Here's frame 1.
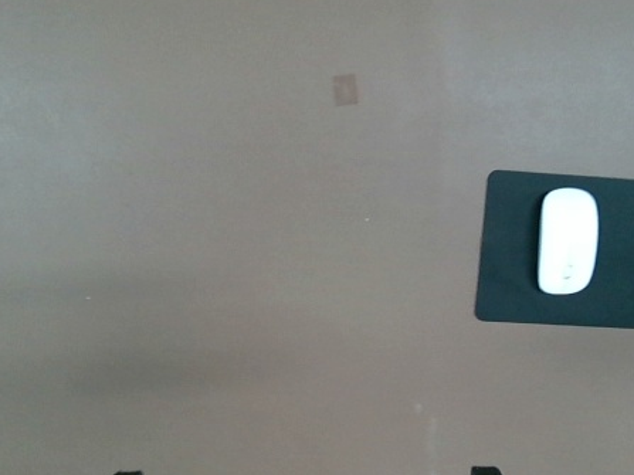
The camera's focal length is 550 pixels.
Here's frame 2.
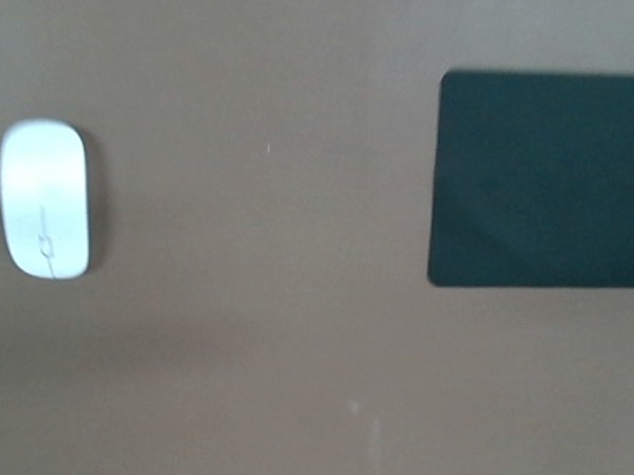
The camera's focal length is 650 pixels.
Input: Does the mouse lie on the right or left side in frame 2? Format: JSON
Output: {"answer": "left"}
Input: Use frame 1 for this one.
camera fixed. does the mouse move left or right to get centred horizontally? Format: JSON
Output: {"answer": "left"}
